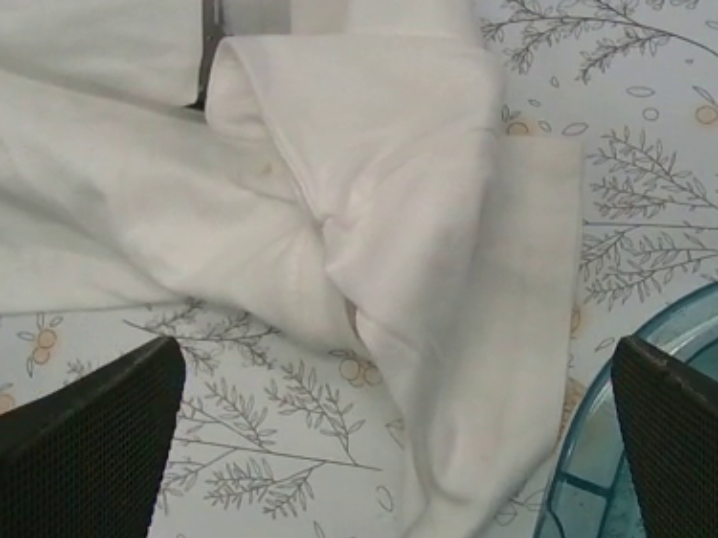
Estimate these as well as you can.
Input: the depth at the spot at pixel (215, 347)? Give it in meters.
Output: 0.338
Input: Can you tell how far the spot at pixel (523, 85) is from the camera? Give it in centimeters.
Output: 32.7
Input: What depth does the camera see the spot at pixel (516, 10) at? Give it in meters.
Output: 0.337
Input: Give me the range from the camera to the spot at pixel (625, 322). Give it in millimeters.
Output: 293
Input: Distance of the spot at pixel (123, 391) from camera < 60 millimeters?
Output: no
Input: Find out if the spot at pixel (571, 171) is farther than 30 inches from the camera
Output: no
